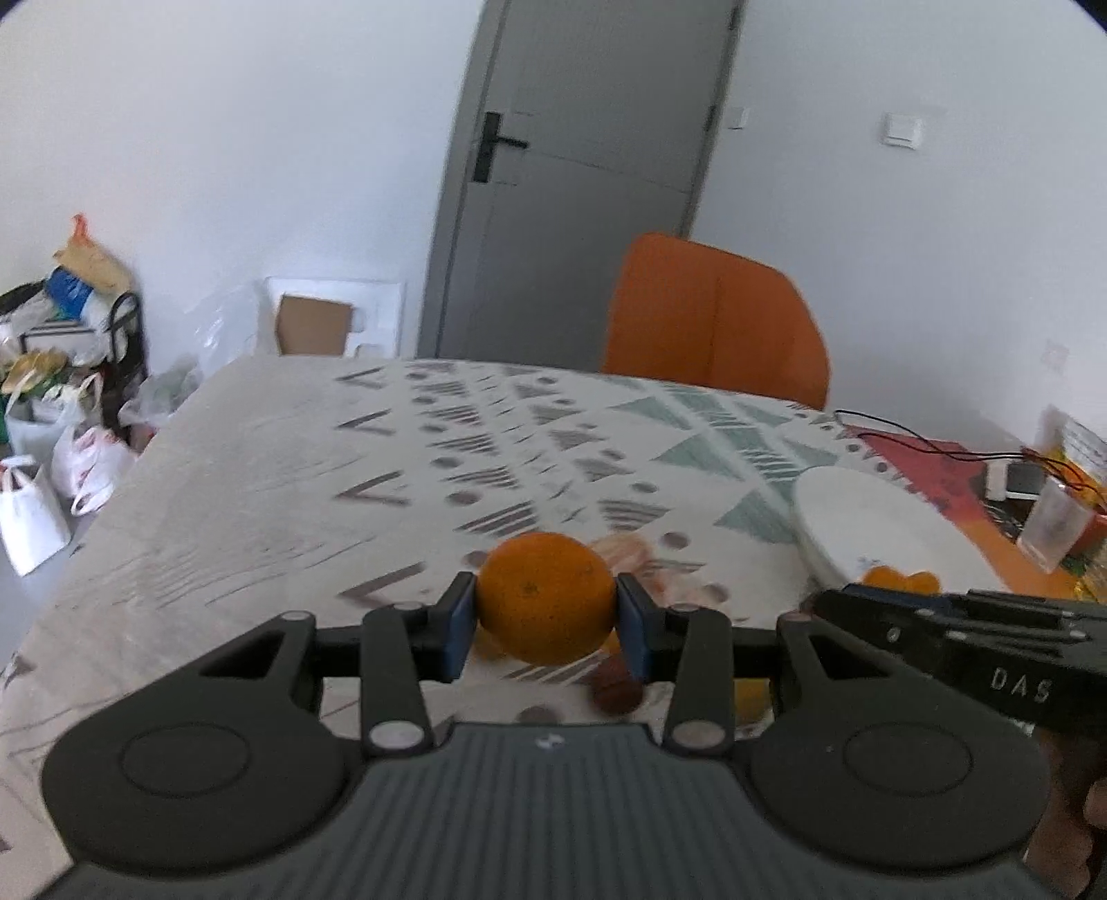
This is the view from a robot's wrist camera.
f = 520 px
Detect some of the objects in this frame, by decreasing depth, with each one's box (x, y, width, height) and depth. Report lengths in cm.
brown cardboard box: [276, 295, 78, 62]; 144.7 cm
gray door: [438, 0, 297, 370]; 141.6 cm
white wall switch: [723, 107, 27, 23]; 138.3 cm
white plastic bag: [184, 282, 96, 95]; 124.4 cm
white plastic bag: [118, 357, 85, 74]; 118.8 cm
white wall switch: [883, 114, 41, 36]; 80.0 cm
orange chair: [603, 234, 227, 174]; 79.6 cm
white plate: [794, 467, 212, 126]; 35.7 cm

